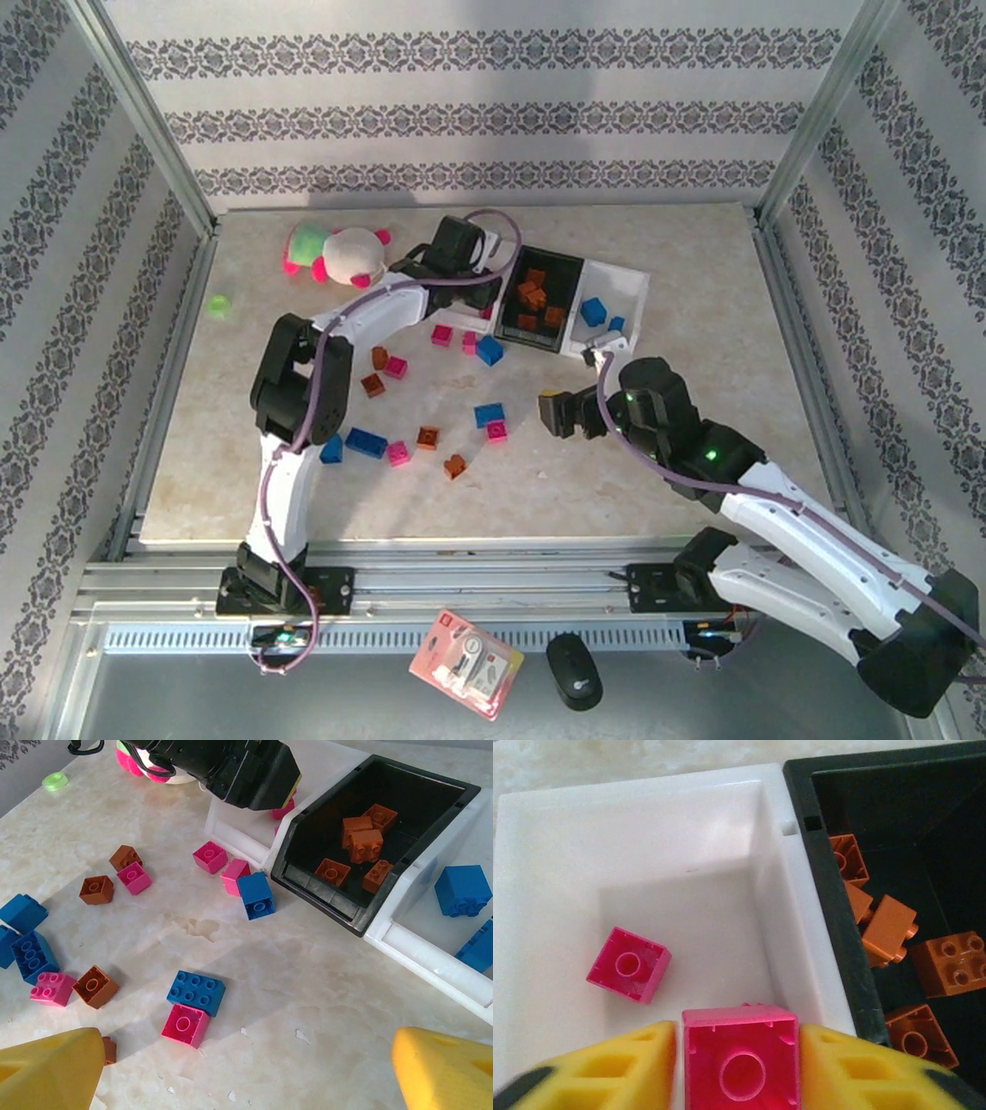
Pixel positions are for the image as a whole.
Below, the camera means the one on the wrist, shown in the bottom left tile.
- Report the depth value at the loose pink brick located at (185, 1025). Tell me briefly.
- 10.9 in from the camera.
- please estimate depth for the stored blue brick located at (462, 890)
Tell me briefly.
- 11.1 in from the camera.
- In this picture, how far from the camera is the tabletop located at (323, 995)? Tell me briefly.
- The camera is 11.3 in from the tabletop located at (323, 995).
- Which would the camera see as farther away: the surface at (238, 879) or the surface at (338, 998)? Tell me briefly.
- The surface at (238, 879), I'd say.
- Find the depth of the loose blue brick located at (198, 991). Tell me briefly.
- Maybe 11.5 in.
